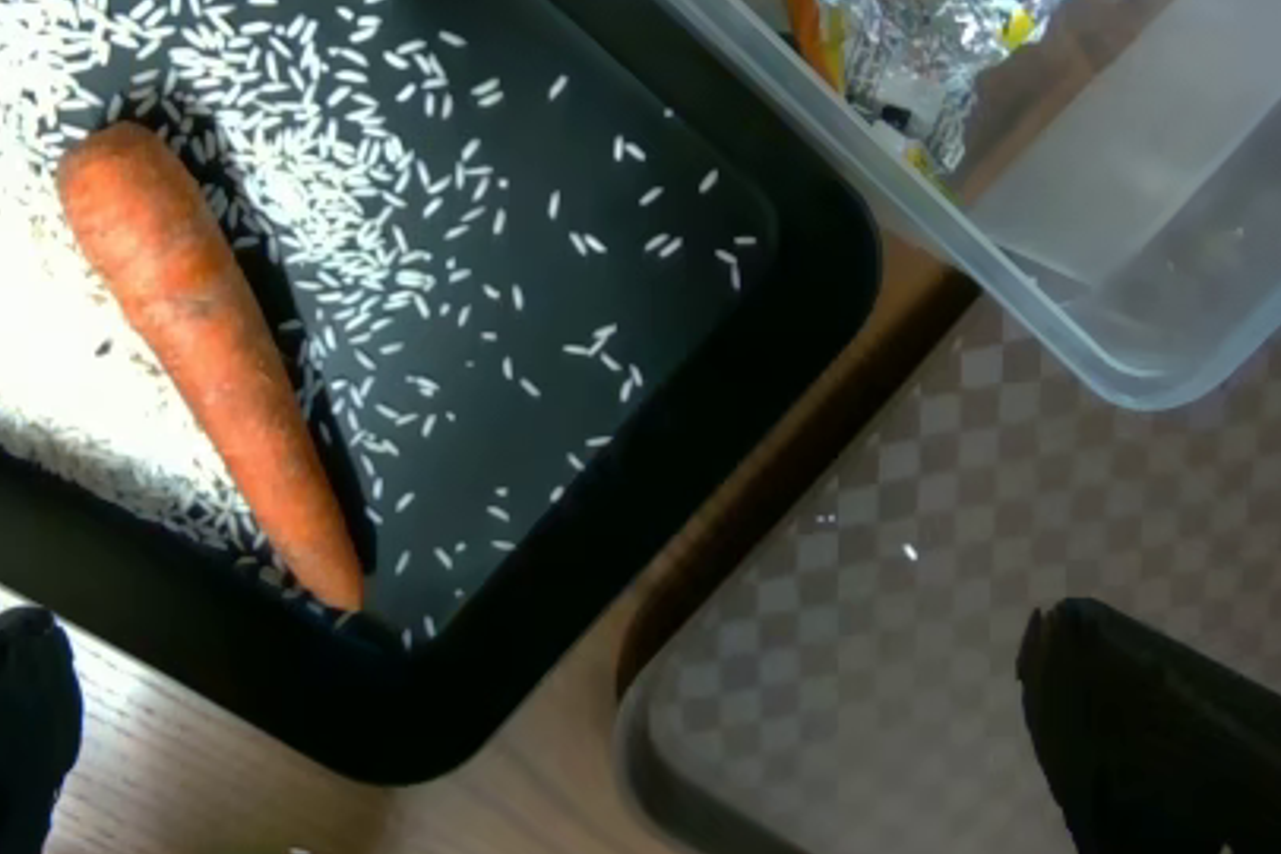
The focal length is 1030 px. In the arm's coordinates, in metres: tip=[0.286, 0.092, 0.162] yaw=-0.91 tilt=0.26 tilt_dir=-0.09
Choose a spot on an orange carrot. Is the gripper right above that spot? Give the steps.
Orange carrot: at (137, 213)
Where the gripper would land: (417, 251)
Offset right in the image ≈ -0.061 m
Offset up in the image ≈ 0.017 m
Image right, in the arm's axes = (cos(yaw), sin(yaw)) = (cos(-0.91), sin(-0.91)) = (0.614, -0.790)
Image up, in the arm's axes = (-sin(yaw), cos(yaw)) = (0.790, 0.614)
Move = offset right · image right + offset up · image up = -0.061 · (0.614, -0.790) + 0.017 · (0.790, 0.614) = (-0.024, 0.059) m
Goal = tip + move = (0.286, 0.092) + (-0.024, 0.059) = (0.262, 0.151) m
Distance to move = √((-0.024)² + 0.059²) = 0.064 m
Lined up (within 0.02 m)? 0.064 ≥ 0.02, so no
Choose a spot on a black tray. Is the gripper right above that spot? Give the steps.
Black tray: at (390, 710)
Where the gripper would land: (417, 251)
Offset right in the image ≈ -0.011 m
Offset up in the image ≈ -0.128 m
Image right, in the arm's axes = (cos(yaw), sin(yaw)) = (cos(-0.91), sin(-0.91)) = (0.614, -0.790)
Image up, in the arm's axes = (-sin(yaw), cos(yaw)) = (0.790, 0.614)
Move = offset right · image right + offset up · image up = -0.011 · (0.614, -0.790) + (-0.128) · (0.790, 0.614) = (-0.108, -0.070) m
Goal = tip + move = (0.286, 0.092) + (-0.108, -0.070) = (0.178, 0.022) m
Distance to move = √((-0.108)² + (-0.070)²) = 0.129 m
Lined up (within 0.02 m)? 0.129 ≥ 0.02, so no
